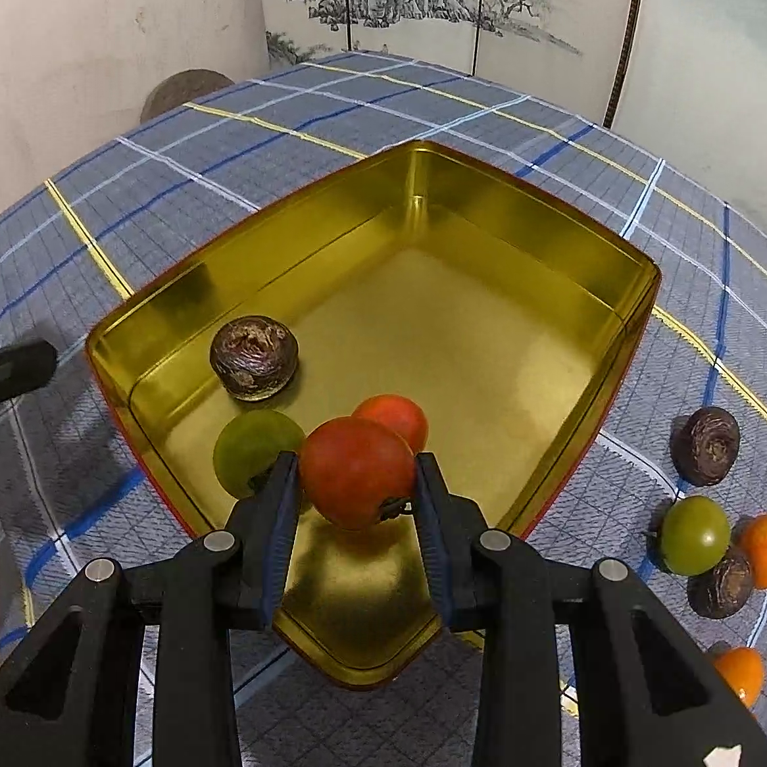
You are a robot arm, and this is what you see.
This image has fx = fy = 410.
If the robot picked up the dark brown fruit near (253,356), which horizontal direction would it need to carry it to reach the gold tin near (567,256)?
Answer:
right
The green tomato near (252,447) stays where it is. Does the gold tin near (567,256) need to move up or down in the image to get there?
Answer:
down
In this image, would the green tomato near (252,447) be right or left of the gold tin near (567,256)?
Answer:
left
